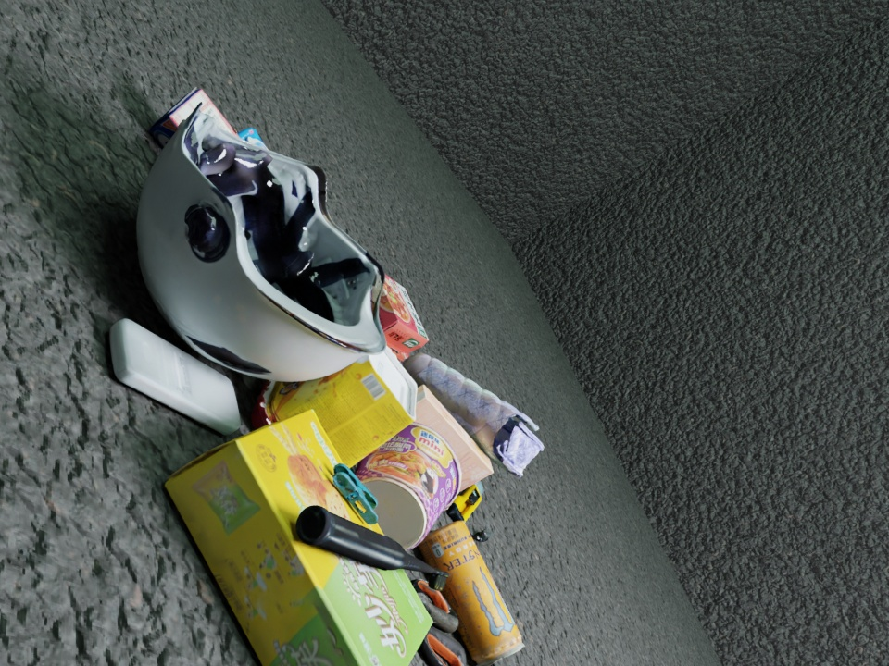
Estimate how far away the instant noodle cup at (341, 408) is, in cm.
79.0
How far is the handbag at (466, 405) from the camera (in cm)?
113.5
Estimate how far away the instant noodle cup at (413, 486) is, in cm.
83.7
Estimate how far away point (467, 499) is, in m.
1.165
